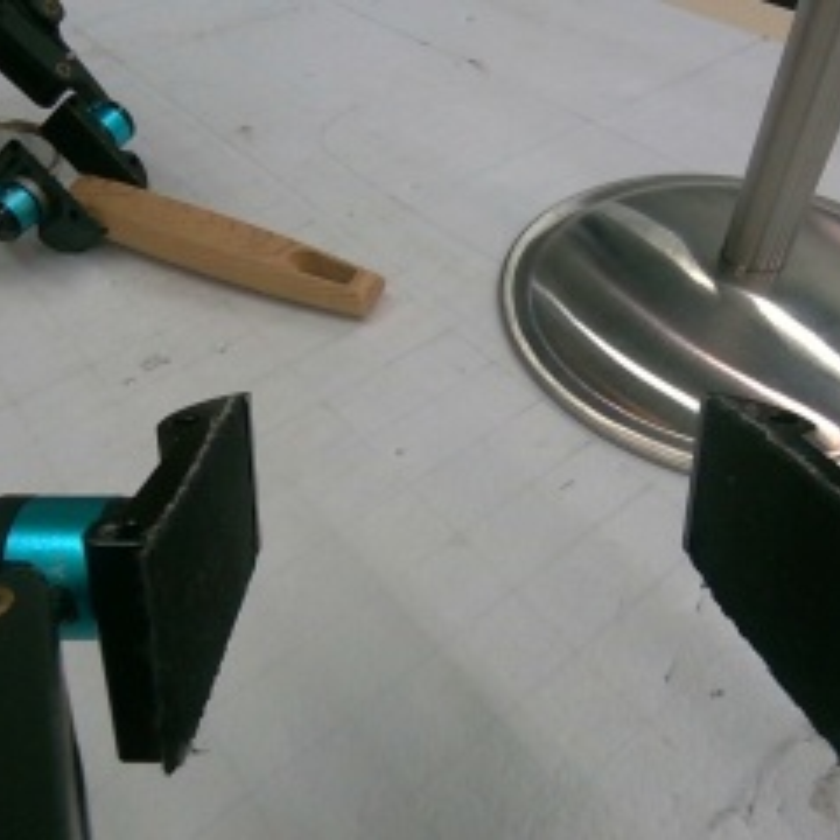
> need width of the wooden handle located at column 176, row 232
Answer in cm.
It measures about 2.1 centimetres.
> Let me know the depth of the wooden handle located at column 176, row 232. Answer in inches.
Estimated at 9.8 inches.
